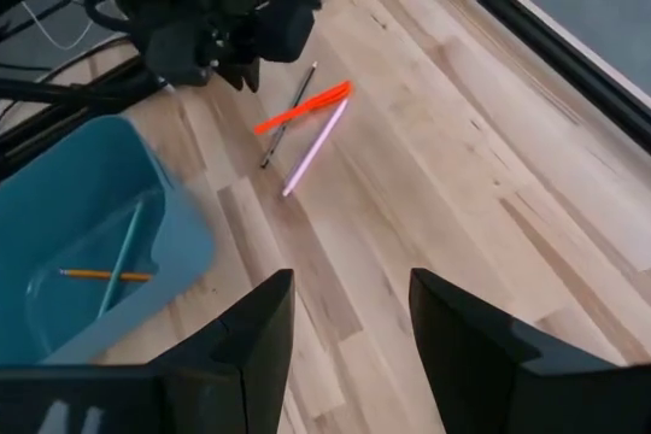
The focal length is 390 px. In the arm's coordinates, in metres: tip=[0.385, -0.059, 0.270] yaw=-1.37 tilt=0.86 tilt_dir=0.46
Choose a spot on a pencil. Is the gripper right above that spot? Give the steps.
Pencil: pixel (316, 146)
Going straight down, the gripper lands at: (418, 372)
Error right in the image: about -0.092 m
Error up in the image: about 0.255 m
Image right, in the arm's axes = (cos(yaw), sin(yaw)) = (cos(-1.37), sin(-1.37)) = (0.199, -0.980)
Image up, in the arm's axes = (-sin(yaw), cos(yaw)) = (0.980, 0.199)
Move = error right * image right + error up * image up = -0.092 * (0.199, -0.980) + 0.255 * (0.980, 0.199) = (0.232, 0.141) m
New position = tip + move = (0.385, -0.059) + (0.232, 0.141) = (0.617, 0.082) m
Distance to move = sqrt(0.232^2 + 0.141^2) = 0.271 m
Lined up (within 0.02 m)? 0.271 >= 0.02, so no
